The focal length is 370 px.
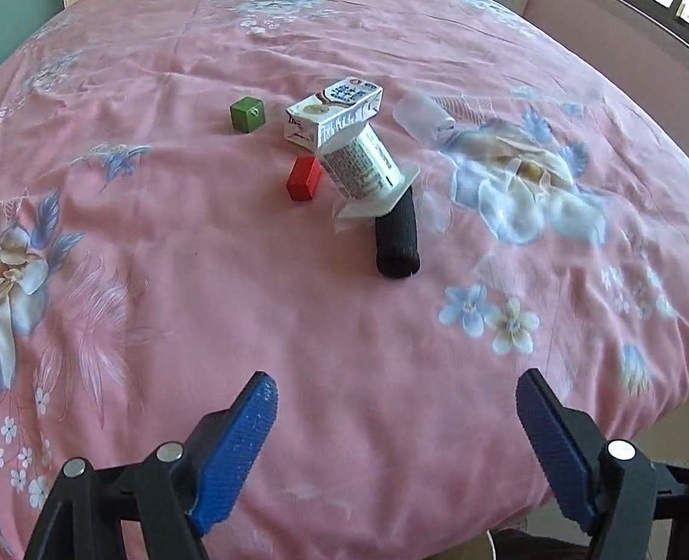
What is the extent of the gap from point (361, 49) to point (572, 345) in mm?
528

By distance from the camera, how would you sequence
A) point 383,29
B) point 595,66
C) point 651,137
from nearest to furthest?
point 651,137 → point 383,29 → point 595,66

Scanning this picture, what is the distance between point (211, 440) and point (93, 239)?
31.8 centimetres

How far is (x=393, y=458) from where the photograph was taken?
0.22 meters

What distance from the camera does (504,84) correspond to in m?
0.47

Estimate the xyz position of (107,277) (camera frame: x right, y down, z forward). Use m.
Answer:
(-0.211, -0.002, 0.278)

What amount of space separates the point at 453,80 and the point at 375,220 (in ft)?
1.09

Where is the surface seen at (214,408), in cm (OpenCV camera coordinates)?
(-8.8, 8.3, 22.4)

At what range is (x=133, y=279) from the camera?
27.9 centimetres

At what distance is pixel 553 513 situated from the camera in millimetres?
623

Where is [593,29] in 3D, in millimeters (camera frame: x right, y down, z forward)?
(1035, -1121, 1058)

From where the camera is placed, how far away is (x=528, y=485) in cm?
22.4

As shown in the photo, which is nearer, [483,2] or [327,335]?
[327,335]

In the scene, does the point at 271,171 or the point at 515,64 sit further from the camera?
the point at 515,64

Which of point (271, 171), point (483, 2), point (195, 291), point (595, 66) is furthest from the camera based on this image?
point (595, 66)

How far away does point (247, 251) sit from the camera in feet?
0.99

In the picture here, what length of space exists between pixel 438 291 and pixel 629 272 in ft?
0.77

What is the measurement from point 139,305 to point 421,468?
242mm

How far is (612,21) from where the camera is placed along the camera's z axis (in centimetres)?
94.3

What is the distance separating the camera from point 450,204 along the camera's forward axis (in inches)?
12.87

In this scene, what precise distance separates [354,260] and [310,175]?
3.73 inches

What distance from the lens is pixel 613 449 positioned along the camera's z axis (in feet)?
0.21
